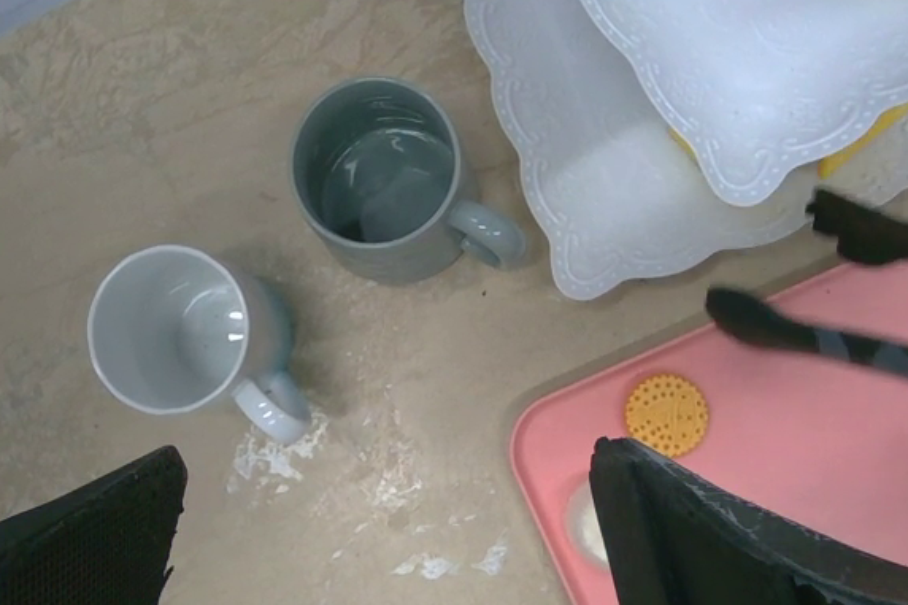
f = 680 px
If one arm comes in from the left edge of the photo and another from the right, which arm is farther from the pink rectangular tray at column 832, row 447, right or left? left
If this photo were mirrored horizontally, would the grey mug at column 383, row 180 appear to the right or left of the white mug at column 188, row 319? left
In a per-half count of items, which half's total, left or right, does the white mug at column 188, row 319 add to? left
